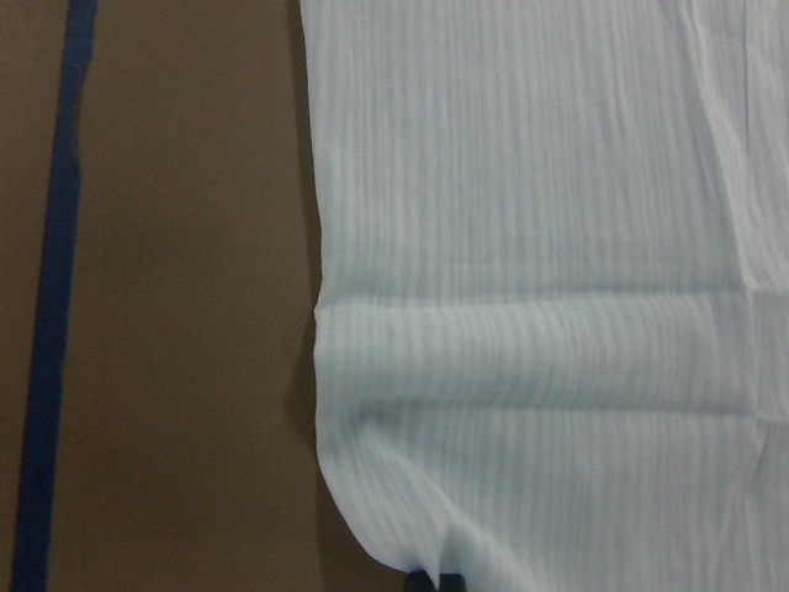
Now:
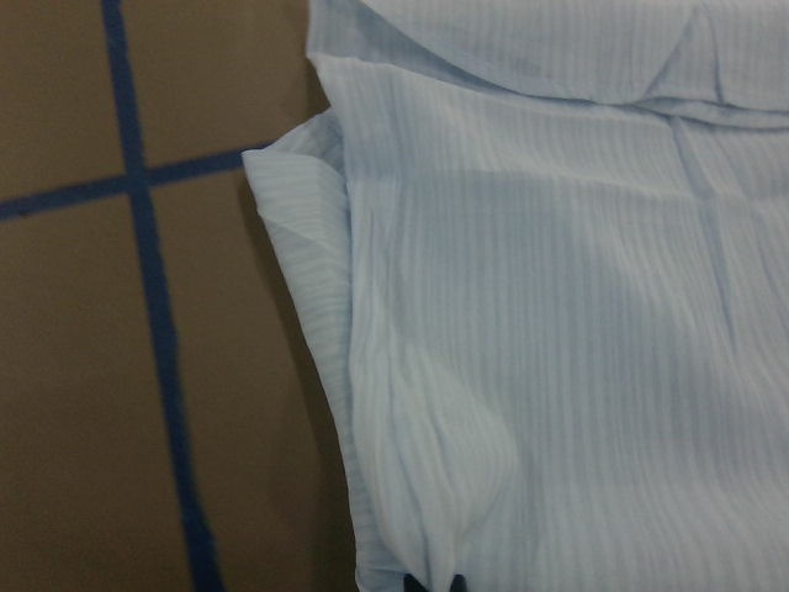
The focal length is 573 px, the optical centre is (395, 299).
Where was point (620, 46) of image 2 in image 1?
out of view
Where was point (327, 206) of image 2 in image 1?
out of view
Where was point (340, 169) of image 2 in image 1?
out of view
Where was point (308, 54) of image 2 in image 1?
out of view
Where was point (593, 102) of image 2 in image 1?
out of view
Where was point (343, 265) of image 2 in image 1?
out of view
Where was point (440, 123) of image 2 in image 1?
out of view
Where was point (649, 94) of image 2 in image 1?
out of view
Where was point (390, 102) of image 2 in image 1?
out of view
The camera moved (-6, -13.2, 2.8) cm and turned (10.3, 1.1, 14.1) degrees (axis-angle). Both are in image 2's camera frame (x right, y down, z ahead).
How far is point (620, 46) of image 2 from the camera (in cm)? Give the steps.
Same point in image 1: out of view, so can't triangulate
Estimated depth ≈ 25.5 cm
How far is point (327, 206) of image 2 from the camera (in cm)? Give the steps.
Same point in image 1: out of view, so can't triangulate
Estimated depth ≈ 22.0 cm
